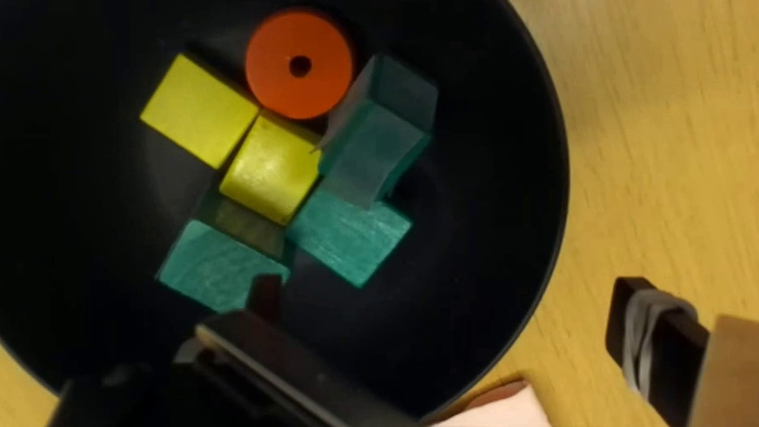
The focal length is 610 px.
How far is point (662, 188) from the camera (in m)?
0.23
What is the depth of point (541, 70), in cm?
15.0
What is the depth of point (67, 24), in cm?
16.9
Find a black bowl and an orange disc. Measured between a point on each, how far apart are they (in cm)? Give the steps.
Black bowl: pixel (68, 189), depth ≈ 20.0 cm
Orange disc: pixel (298, 58), depth ≈ 20.0 cm
Offset across the image ≈ 8.6 cm
Depth offset = 20.0 - 20.0 = 0.0 cm
Total distance = √(offset across the image² + depth offset²) = √(8.6² + 0.0²) = 8.6 cm
